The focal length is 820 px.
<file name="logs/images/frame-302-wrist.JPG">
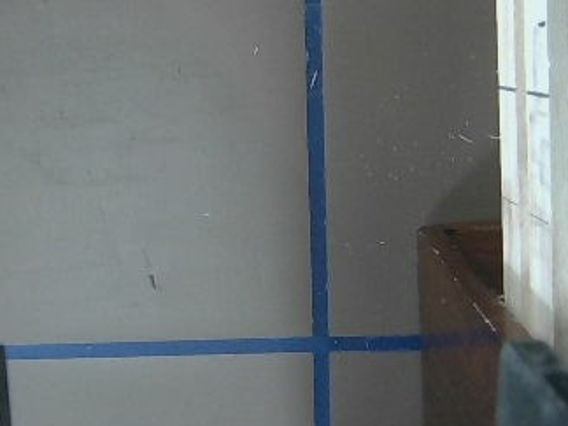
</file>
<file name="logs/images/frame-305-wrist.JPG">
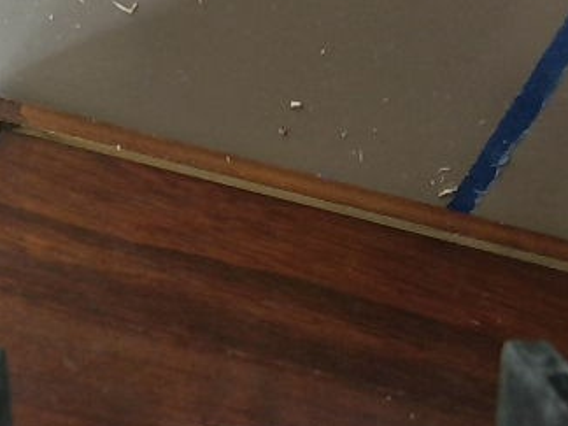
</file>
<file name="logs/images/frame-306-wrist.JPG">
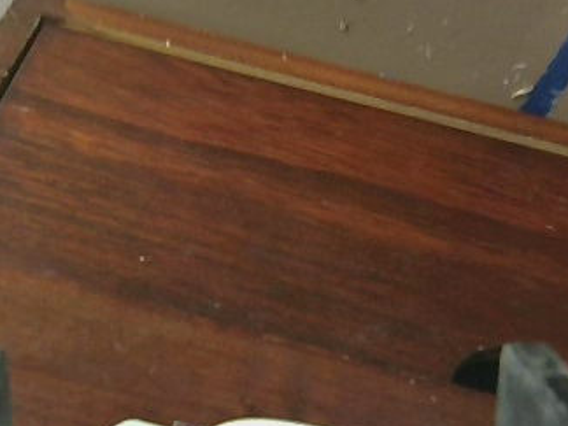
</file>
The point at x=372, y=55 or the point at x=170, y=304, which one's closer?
point at x=170, y=304
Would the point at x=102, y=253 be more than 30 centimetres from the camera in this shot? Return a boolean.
False
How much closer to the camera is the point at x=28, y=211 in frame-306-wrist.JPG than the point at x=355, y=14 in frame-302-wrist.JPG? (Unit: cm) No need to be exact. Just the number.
25
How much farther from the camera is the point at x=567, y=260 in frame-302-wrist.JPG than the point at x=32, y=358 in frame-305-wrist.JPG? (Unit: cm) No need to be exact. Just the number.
10
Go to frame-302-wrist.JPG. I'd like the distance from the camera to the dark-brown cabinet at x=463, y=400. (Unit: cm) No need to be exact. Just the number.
42
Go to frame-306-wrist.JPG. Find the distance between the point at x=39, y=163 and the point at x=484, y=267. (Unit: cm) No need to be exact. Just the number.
13
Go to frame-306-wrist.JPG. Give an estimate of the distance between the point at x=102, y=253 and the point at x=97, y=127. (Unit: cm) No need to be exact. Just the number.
5
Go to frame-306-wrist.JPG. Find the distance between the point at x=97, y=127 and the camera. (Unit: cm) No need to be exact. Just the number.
24
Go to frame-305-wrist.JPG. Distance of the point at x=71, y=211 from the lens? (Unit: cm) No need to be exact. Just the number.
27
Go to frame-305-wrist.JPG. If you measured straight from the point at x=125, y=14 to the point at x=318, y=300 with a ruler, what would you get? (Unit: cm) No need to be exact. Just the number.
11
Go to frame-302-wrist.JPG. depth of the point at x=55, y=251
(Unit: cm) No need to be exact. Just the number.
49
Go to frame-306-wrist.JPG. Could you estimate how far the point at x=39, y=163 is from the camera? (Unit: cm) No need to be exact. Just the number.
23
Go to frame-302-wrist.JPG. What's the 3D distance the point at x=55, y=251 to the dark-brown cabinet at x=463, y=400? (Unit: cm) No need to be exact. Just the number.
25
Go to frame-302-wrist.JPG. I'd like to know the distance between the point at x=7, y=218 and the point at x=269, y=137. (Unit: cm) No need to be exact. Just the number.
17
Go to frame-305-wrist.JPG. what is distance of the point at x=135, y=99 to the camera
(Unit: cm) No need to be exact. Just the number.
29
